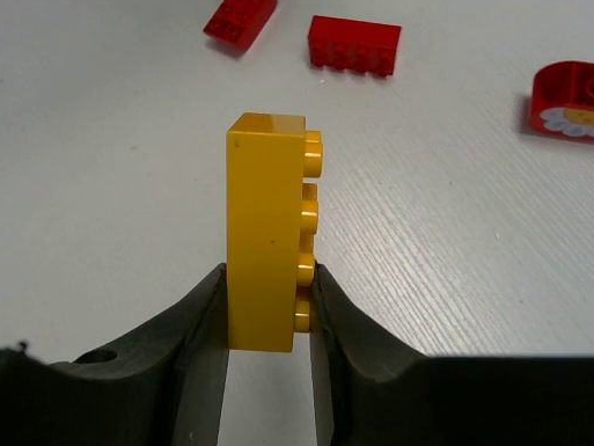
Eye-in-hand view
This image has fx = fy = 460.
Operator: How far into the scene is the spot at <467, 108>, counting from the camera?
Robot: approx. 12.7 inches
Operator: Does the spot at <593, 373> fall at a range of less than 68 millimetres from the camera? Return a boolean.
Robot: true
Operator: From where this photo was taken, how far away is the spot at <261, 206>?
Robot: approx. 4.6 inches
